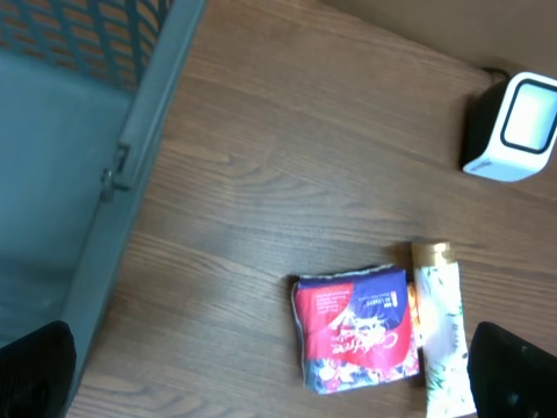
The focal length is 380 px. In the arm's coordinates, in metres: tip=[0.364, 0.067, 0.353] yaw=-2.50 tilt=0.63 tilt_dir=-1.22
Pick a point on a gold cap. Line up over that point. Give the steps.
Gold cap: pixel (432, 253)
Spot straight below the gripper: (201, 282)
Gap right in the image ≈ 0.262 m
Gap up in the image ≈ 0.035 m
Image right, in the arm's axes = (cos(yaw), sin(yaw)) = (cos(-2.50), sin(-2.50)) = (-0.801, -0.598)
Image up, in the arm's axes = (-sin(yaw), cos(yaw)) = (0.598, -0.801)
Move = gap right × image right + gap up × image up = 0.262 × (-0.801, -0.598) + 0.035 × (0.598, -0.801) = (-0.189, -0.185) m
New position = tip + move = (0.364, 0.067) + (-0.189, -0.185) = (0.175, -0.118) m
Length of the move = √((-0.189)² + (-0.185)²) = 0.264 m
Lined up before moving (within 0.02 m)? 0.264 ≥ 0.02, so no
